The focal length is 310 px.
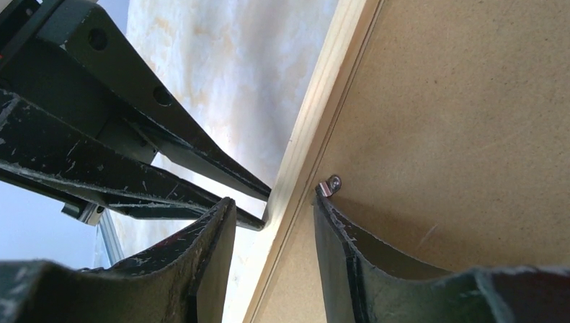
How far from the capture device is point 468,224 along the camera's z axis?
10.2 cm

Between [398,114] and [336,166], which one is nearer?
[398,114]

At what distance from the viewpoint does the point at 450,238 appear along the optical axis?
0.107m

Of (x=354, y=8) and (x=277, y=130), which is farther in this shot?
(x=277, y=130)

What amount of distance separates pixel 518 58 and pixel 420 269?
2.73 inches

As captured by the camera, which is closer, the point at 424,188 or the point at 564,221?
the point at 564,221

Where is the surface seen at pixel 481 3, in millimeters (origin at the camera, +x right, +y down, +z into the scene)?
(62, -49, 97)

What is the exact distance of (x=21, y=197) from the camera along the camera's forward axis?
55.6cm

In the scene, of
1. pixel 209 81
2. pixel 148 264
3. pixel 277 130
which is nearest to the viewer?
pixel 148 264

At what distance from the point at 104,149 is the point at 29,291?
10.1 cm

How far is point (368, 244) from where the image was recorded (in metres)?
0.089

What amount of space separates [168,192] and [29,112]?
0.192 feet

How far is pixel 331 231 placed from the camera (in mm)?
102

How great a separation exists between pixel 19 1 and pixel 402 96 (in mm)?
140

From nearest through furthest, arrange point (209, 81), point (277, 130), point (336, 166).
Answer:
point (336, 166) → point (277, 130) → point (209, 81)

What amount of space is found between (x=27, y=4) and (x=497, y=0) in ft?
0.511

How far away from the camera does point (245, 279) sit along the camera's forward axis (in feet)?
0.634

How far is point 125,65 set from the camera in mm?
121

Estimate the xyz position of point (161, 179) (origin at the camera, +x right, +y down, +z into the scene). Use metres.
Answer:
(-0.054, 0.008, 0.137)

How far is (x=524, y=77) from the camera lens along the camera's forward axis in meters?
0.089

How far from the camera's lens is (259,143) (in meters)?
0.208

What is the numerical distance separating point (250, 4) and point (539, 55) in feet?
0.569

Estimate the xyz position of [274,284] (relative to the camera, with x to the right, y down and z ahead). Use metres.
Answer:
(-0.006, 0.073, 0.185)
